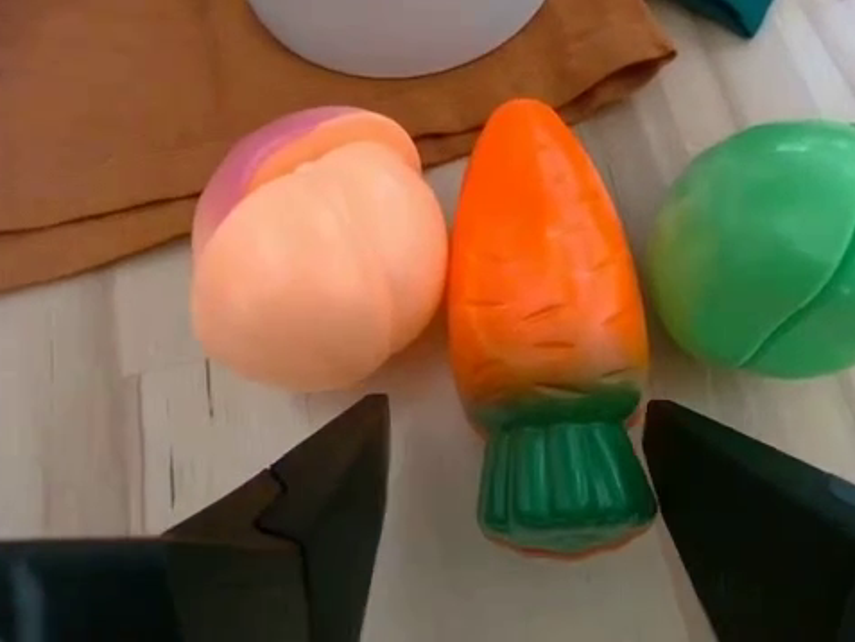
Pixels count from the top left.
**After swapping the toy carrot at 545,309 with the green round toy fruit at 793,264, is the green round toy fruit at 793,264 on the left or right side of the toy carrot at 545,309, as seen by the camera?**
left

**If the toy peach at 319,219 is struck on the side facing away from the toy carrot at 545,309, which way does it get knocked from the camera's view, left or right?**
right

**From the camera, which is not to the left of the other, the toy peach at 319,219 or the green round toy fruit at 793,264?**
the green round toy fruit

